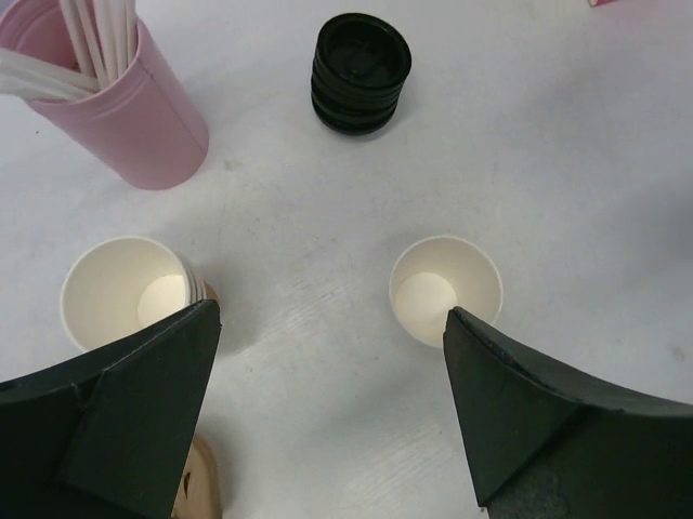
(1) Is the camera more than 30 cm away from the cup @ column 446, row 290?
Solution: Yes.
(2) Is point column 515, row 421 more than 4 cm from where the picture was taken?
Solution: Yes.
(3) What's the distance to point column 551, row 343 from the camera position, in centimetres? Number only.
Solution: 40.6
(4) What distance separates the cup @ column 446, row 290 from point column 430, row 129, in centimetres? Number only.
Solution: 17.3
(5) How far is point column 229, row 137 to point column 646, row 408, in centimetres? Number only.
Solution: 44.8
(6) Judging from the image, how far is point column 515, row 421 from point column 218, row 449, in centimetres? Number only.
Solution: 36.4
